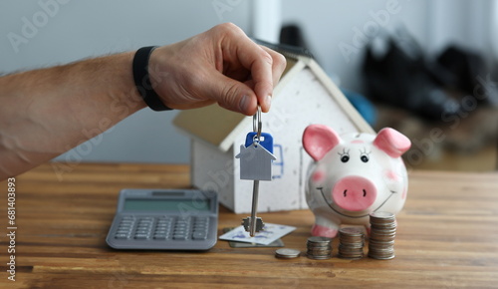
Looking at the picture, what's the actual width of the cardboard house model at (285, 131)?
A: 0.42m
B: 0.09m
C: 0.89m
D: 0.20m
D
Looking at the picture, what's the actual width of the piggy bank at (354, 176)?
A: 0.46m
B: 0.06m
C: 0.23m
D: 0.12m
D
Compute the depth of the set of keys at (256, 167) in camera coordinates.
A: 0.46m
B: 0.87m
B
What's the biggest dimension of the set of keys at (256, 167)?
A: 0.07m
B: 0.11m
B
